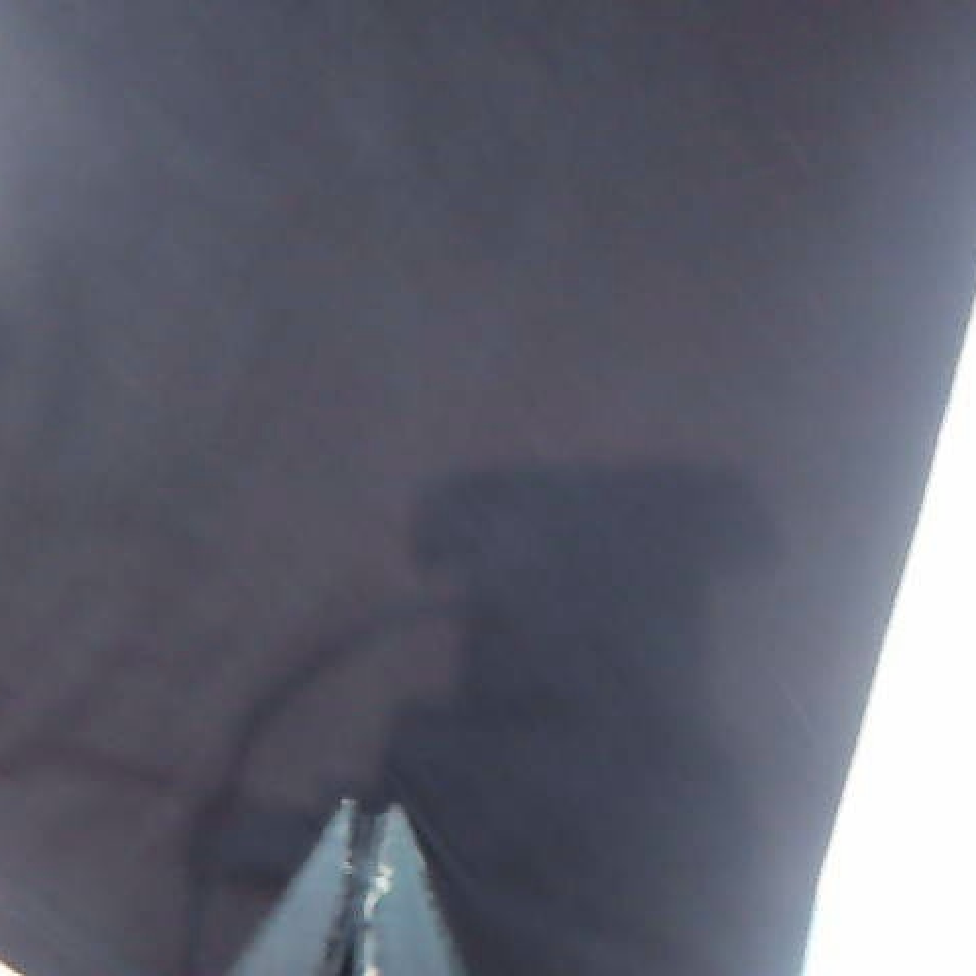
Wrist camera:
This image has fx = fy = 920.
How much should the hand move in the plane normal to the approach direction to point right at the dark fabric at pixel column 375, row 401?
20 mm to the left; 37 mm down
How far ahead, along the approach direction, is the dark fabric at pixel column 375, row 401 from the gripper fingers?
177 mm
